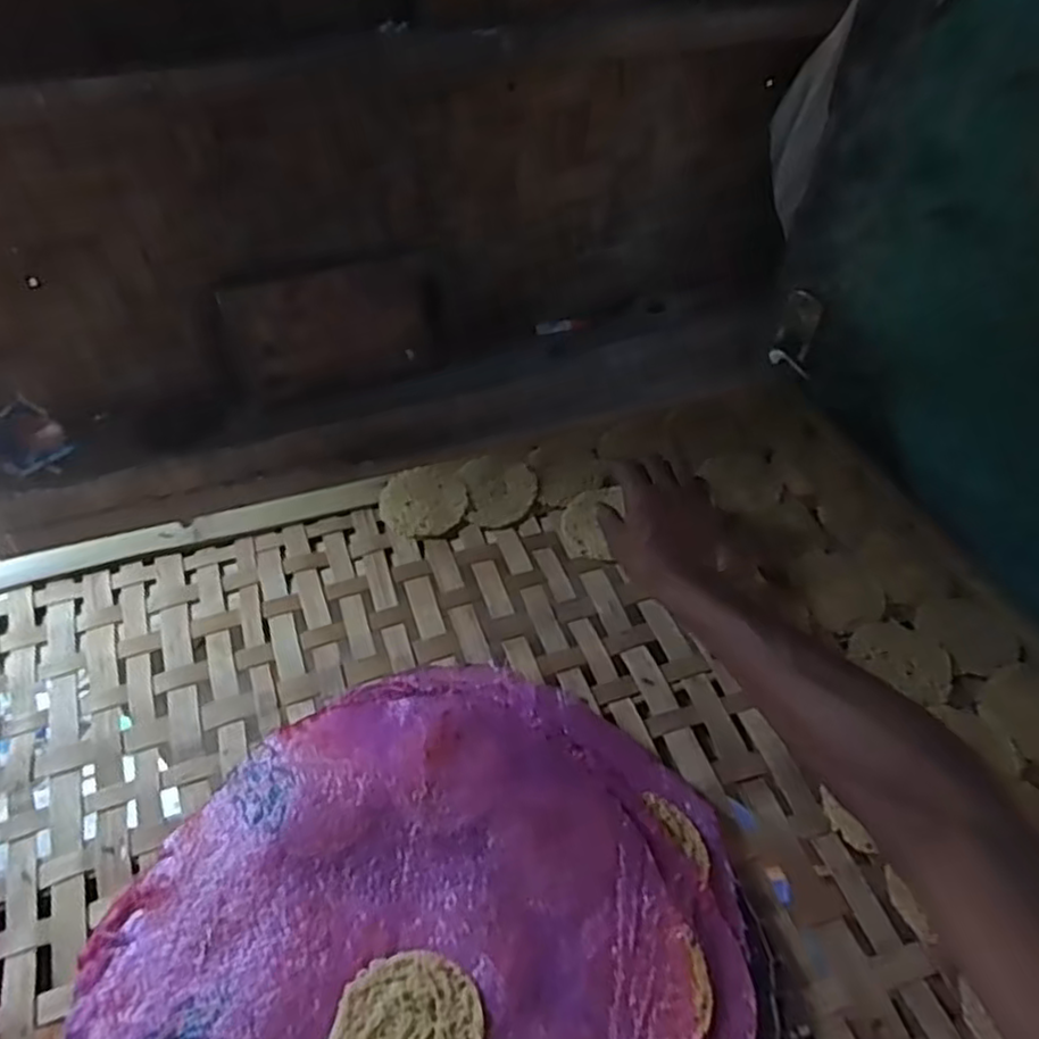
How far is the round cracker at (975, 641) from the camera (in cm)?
64.7
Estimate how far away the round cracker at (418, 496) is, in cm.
74.0
